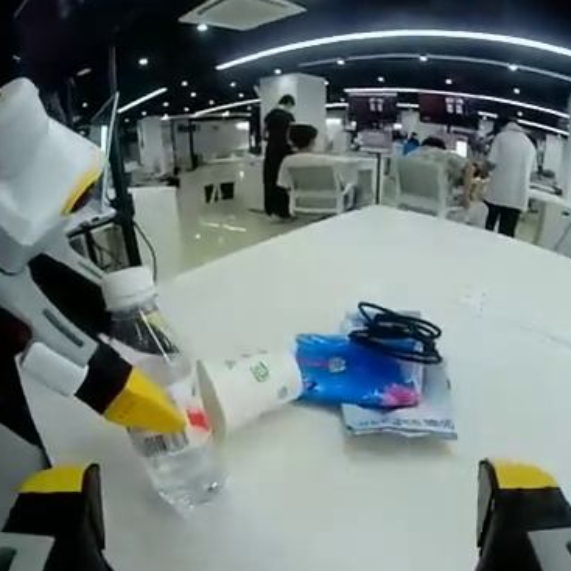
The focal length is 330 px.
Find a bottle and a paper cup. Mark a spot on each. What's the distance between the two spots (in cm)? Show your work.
Bottle: at (184, 472), depth ~ 19.7 cm
Paper cup: at (246, 386), depth ~ 27.2 cm
Gap across the image ~ 5.8 cm
Depth gap = 27.2 - 19.7 = 7.5 cm
Distance = sqrt(gap across the image**2 + depth gap**2) = sqrt(5.8**2 + 7.5**2) = 9.5 cm
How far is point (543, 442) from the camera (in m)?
0.243
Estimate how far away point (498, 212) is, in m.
2.197
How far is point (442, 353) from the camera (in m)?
0.381
